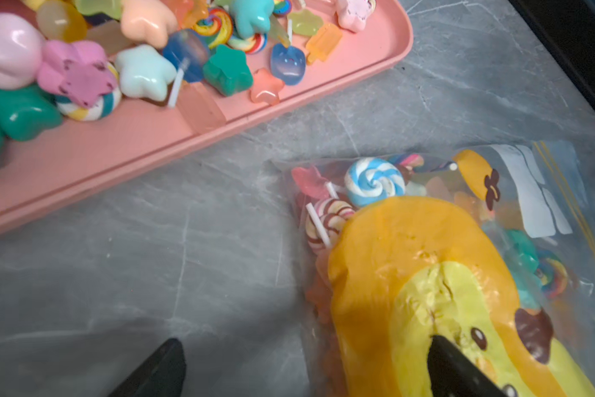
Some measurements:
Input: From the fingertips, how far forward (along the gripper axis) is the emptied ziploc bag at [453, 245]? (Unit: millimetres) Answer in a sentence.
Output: Looking down the gripper's axis, the fingertips are behind the emptied ziploc bag at [453, 245] by 28mm.
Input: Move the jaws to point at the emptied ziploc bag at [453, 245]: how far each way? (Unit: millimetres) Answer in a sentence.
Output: The lateral and vertical move bringing the gripper in line with the emptied ziploc bag at [453, 245] is 57mm right and 20mm up.
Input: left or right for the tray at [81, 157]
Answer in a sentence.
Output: Horizontally, the tray at [81, 157] is offset from the gripper to the left.
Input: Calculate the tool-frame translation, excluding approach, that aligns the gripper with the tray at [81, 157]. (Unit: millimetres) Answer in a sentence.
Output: The sideways and vertical offset from the gripper's axis to the tray at [81, 157] is 89mm left and 49mm up.
